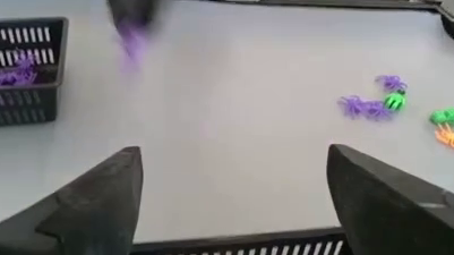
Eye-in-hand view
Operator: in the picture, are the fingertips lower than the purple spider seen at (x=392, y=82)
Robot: yes
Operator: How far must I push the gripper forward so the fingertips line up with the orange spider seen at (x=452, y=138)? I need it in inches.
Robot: 9 inches
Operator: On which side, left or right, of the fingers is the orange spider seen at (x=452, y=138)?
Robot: right
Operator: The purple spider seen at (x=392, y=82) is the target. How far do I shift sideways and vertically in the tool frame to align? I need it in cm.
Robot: 21 centimetres right and 7 centimetres down
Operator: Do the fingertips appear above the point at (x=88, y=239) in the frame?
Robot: yes
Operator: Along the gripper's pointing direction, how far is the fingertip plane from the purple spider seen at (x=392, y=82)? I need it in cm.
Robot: 31 centimetres
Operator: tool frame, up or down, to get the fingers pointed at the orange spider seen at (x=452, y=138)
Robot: down
